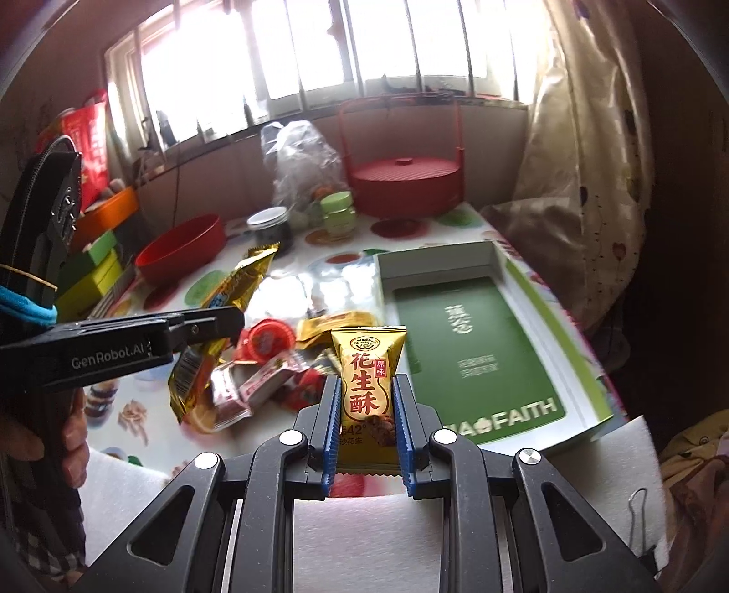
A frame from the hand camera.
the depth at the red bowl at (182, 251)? Somewhere near 42.4 centimetres.
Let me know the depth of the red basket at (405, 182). Around 42.8 centimetres.
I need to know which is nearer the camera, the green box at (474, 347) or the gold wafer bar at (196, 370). That's the gold wafer bar.
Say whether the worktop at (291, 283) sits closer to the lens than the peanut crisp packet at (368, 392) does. no
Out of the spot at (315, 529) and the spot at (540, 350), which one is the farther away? The spot at (540, 350) sits farther back.
